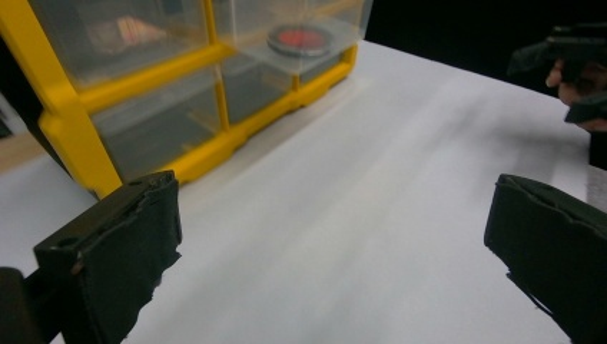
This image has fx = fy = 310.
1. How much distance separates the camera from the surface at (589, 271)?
6.3 cm
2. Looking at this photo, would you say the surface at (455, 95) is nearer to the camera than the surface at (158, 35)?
no
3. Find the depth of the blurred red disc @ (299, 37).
23.4 cm
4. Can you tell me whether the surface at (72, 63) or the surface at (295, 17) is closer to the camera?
the surface at (72, 63)
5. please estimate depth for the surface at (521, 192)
7.7 cm
